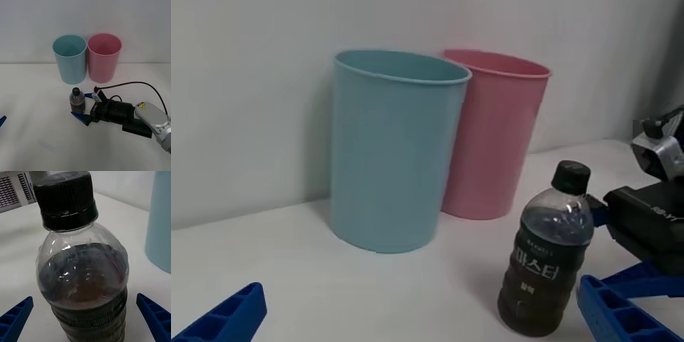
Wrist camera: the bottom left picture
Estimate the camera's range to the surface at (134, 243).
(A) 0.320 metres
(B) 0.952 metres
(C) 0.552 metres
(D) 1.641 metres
(A) 0.320 metres
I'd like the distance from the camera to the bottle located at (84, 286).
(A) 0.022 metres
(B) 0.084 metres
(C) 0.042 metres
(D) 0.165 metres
(B) 0.084 metres
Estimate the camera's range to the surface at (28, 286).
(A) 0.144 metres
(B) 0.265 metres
(B) 0.265 metres
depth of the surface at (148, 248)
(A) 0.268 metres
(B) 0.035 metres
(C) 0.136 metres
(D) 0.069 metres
(A) 0.268 metres
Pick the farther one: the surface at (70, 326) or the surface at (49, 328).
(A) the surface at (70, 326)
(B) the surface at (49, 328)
(B) the surface at (49, 328)
